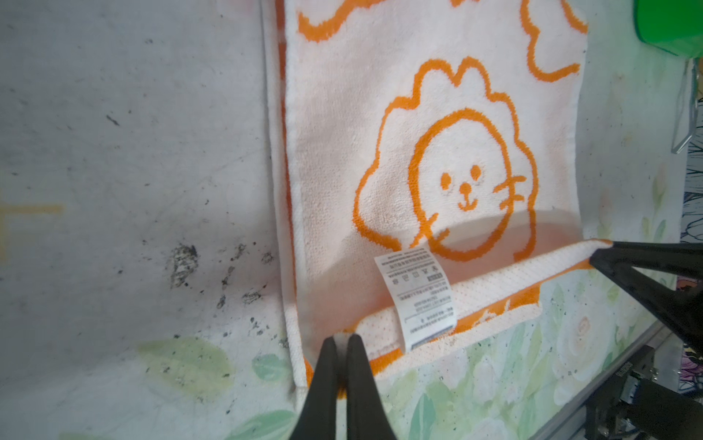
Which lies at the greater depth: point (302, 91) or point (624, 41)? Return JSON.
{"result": "point (624, 41)"}

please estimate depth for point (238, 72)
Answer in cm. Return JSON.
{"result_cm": 11.4}

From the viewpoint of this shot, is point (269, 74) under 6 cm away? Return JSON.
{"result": false}

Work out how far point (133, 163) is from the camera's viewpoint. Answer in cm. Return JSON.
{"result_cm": 10.1}

